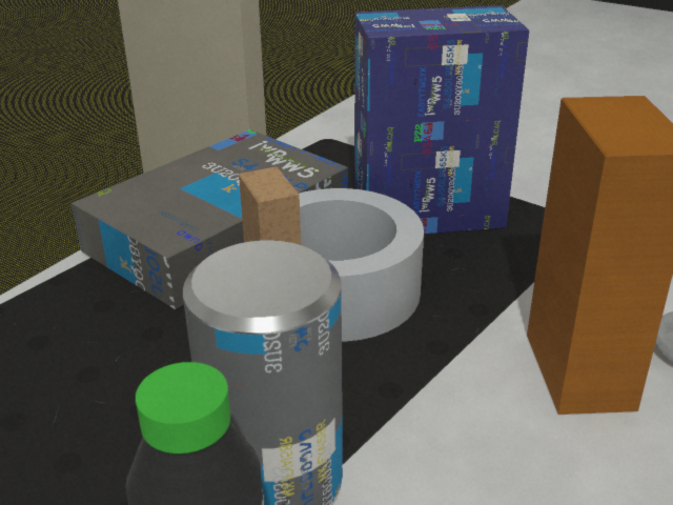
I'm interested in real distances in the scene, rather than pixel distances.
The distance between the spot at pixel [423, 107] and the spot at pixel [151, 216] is 7.8 in.
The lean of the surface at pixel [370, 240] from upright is 0°.
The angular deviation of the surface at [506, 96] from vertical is 0°.
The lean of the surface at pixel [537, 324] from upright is 0°.
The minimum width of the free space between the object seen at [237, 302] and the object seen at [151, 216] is 5.1 in.
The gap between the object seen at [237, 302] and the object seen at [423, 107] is 8.1 in.
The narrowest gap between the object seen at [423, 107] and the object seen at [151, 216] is 0.3 in.
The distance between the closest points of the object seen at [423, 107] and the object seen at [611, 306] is 5.0 in.
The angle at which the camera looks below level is 32°.
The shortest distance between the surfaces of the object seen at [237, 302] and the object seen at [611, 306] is 4.9 in.
